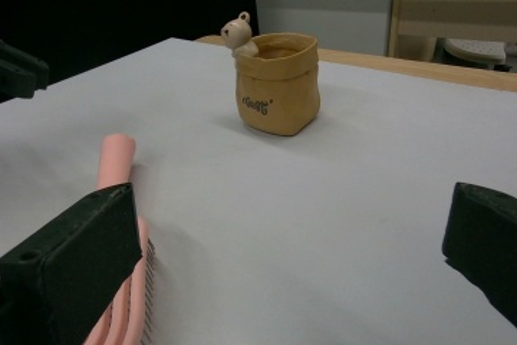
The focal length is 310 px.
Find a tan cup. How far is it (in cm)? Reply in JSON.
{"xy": [276, 84], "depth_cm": 27.0}
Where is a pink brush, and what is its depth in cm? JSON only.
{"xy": [119, 328], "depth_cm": 16.0}
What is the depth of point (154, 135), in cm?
34.6
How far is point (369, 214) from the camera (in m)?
0.213
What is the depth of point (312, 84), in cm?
28.7
